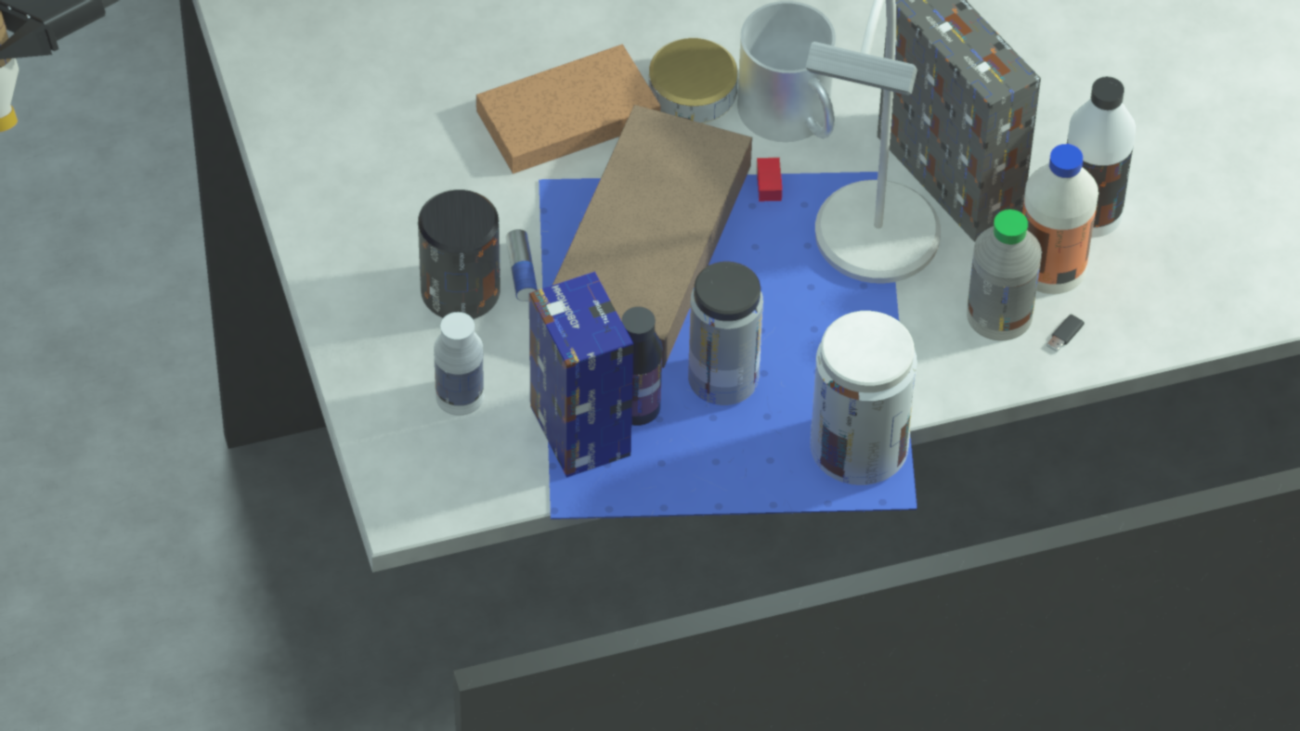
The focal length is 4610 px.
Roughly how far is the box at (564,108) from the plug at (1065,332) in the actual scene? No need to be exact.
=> Roughly 0.5 m
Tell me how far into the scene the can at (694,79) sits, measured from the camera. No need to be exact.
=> Roughly 4.4 m
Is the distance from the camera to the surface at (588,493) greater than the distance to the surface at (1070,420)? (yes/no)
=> No
